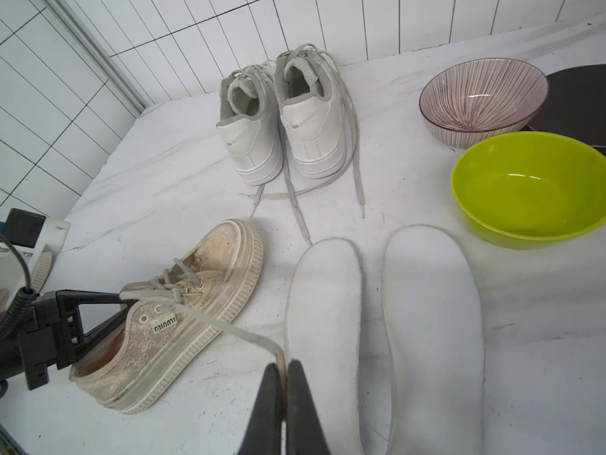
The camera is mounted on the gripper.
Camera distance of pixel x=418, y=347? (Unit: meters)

0.229 meters

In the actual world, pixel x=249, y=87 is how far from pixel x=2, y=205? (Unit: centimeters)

60.9 centimeters

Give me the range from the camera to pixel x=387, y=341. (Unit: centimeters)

24.4 centimeters

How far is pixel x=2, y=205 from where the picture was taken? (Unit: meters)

0.520 meters

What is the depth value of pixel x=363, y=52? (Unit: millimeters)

518 millimeters

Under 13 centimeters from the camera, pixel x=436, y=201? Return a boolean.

False

